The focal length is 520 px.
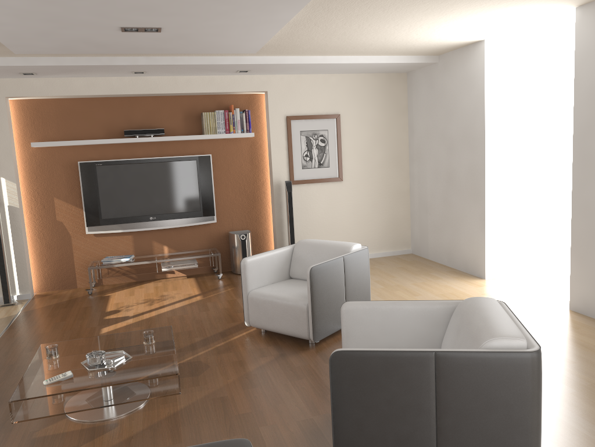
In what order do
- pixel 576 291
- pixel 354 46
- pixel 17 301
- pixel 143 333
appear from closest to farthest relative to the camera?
pixel 143 333, pixel 576 291, pixel 354 46, pixel 17 301

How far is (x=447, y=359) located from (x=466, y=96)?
431 cm

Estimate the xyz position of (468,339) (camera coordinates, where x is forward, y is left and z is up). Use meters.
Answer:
(2.42, -0.80, -0.54)

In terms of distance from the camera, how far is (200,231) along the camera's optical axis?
677 cm

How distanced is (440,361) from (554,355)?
1.93m

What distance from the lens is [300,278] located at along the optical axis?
4.75 meters

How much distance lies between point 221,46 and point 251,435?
131 inches

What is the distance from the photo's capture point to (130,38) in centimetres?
414

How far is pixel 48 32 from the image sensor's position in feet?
12.5

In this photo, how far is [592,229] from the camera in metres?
4.31

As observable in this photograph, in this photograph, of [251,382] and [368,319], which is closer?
[368,319]

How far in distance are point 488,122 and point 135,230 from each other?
4.36m

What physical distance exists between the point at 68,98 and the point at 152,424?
4.50 meters

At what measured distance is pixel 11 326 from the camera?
16.5 ft

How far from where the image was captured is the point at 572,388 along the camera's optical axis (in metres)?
3.19

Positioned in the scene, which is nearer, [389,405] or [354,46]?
[389,405]

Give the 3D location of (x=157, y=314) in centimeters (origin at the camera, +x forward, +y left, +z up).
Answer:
(518, 141, -91)

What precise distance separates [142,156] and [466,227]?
13.3 feet

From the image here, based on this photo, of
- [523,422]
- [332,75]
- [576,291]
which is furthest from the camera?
[332,75]

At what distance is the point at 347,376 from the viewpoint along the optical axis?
2.30 meters

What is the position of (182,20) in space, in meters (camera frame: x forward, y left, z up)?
(3.68, 0.82, 1.45)

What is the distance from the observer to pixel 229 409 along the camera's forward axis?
3.17 m

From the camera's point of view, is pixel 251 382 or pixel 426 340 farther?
pixel 251 382
